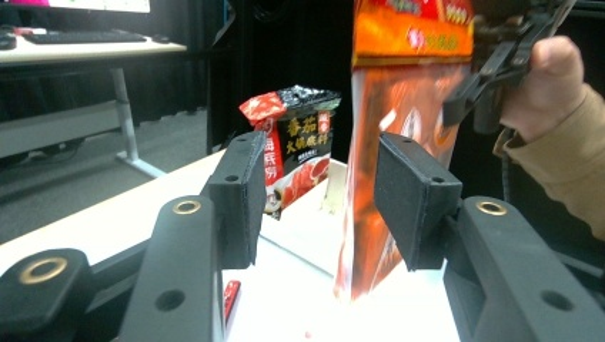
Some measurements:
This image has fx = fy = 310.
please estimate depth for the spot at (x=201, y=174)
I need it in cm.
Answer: 61.0 cm.
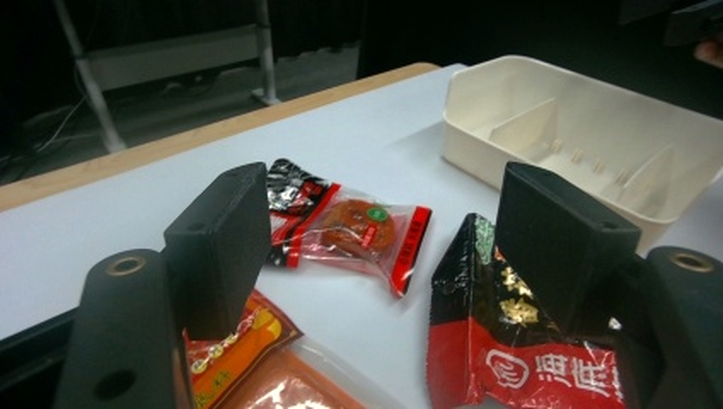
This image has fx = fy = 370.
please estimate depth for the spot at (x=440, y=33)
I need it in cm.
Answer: 136.4 cm.
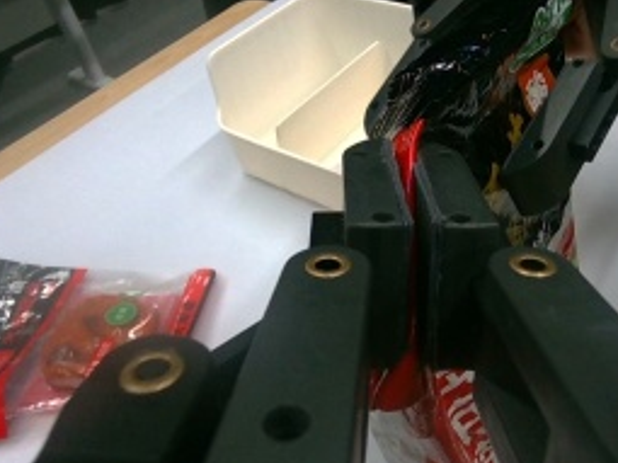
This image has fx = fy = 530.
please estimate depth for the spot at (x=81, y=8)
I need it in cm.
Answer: 224.7 cm.
